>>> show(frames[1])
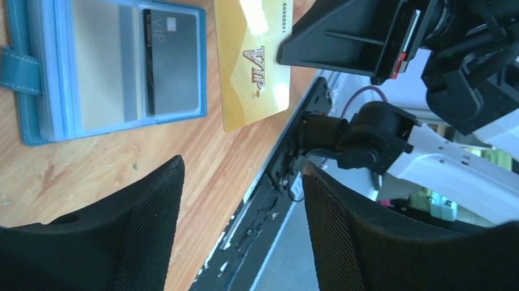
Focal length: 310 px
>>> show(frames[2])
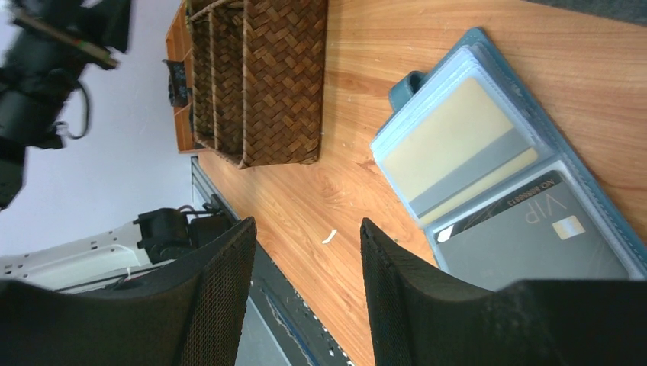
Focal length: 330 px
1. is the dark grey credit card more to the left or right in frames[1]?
Left.
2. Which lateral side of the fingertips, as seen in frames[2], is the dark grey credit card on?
Right.
